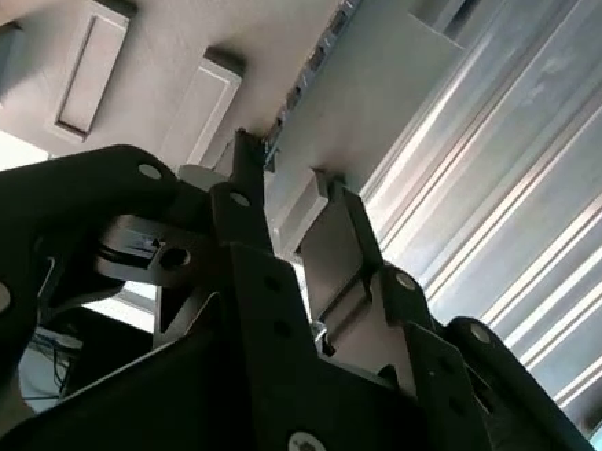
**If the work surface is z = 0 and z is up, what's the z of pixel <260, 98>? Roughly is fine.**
About 0 cm.

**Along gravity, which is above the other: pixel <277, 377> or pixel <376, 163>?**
Pixel <277, 377>.

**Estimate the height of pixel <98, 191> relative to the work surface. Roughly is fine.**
About 13 cm.

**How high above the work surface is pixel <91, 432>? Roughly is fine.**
About 18 cm.

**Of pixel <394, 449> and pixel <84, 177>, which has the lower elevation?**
Pixel <84, 177>.

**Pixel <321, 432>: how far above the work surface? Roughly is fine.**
About 18 cm.

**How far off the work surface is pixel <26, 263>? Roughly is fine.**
About 16 cm.

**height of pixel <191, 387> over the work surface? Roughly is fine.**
About 17 cm.

